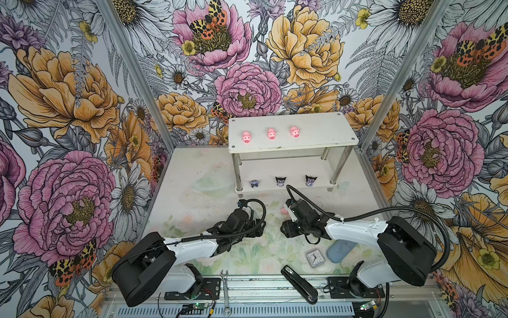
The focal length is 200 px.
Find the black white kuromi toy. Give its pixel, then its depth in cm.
(280, 181), 93.8 cm
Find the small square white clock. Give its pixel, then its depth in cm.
(316, 258), 80.6 cm
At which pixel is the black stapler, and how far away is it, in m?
(303, 288), 0.706 m
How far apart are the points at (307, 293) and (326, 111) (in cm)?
85.9
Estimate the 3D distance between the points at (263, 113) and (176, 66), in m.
0.47
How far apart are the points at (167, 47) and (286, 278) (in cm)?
104.9
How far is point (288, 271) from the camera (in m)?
0.76
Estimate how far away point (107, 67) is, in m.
0.75
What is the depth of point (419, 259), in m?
0.45
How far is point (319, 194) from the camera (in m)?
1.02
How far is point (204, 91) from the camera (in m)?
0.99
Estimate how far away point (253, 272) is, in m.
0.79
